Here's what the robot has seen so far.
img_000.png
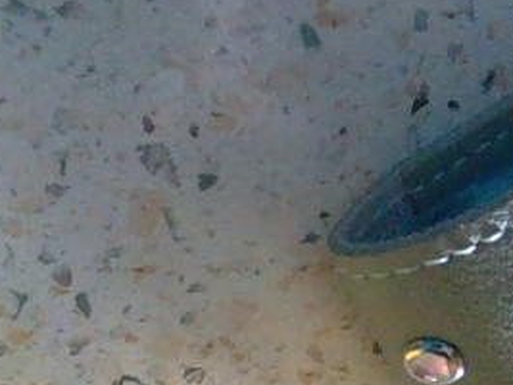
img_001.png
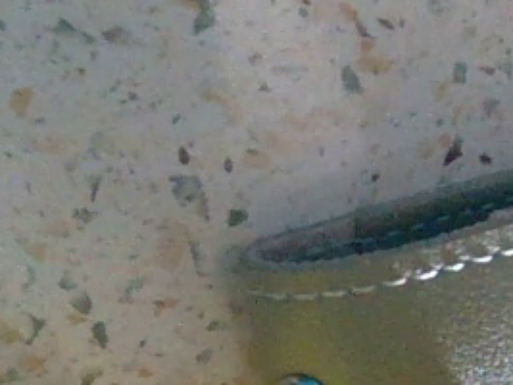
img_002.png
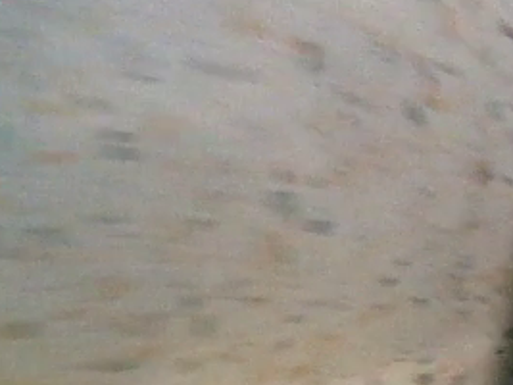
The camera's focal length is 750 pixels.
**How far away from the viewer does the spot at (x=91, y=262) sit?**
About 86 mm

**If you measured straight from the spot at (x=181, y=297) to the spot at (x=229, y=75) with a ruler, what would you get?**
About 27 mm

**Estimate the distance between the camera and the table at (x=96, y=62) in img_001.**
About 74 mm

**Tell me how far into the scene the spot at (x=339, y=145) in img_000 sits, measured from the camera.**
About 86 mm

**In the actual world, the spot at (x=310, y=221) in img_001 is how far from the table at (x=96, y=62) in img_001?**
About 28 mm

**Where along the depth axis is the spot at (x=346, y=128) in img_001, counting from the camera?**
About 82 mm

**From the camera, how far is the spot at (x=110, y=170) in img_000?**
About 80 mm

